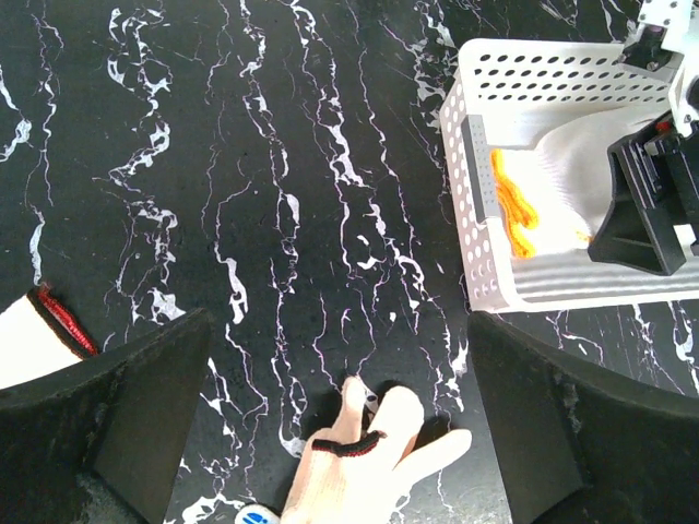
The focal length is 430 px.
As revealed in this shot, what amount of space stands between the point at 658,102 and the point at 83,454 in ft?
1.737

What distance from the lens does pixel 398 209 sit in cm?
37.1

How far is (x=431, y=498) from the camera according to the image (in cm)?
31.7

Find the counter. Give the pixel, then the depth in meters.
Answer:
(273, 164), 0.365 meters

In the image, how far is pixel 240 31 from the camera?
0.393 m

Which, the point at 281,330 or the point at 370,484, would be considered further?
the point at 281,330

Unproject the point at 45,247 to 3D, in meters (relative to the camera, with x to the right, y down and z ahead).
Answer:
(-0.225, -0.014, 0.323)

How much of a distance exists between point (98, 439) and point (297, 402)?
0.817ft

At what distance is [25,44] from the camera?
0.361 meters

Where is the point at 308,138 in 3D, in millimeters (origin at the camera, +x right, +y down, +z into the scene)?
(-29, -112, 375)

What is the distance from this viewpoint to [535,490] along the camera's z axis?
97 mm

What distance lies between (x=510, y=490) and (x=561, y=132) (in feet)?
1.219

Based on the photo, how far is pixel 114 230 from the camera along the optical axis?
13.12 inches

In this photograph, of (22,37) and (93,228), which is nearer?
(93,228)

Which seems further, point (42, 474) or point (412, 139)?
point (412, 139)

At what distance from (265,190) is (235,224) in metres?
0.039

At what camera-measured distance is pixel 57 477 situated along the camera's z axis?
0.231 feet

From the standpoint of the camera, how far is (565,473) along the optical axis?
84 mm
